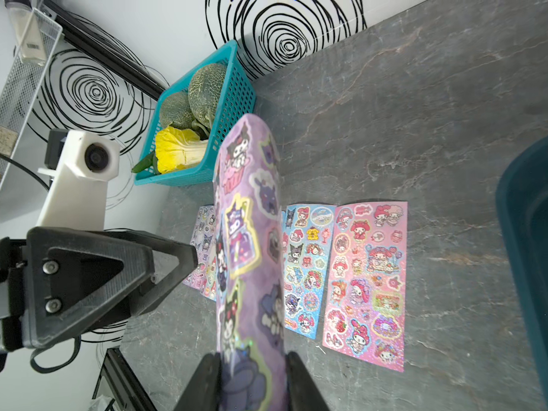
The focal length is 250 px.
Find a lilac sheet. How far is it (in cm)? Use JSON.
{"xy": [248, 247], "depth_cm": 8.7}
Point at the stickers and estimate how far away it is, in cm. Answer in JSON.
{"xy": [365, 279], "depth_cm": 29.4}
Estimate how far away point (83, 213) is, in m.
0.199
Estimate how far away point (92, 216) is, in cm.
20.4
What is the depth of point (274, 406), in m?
0.070
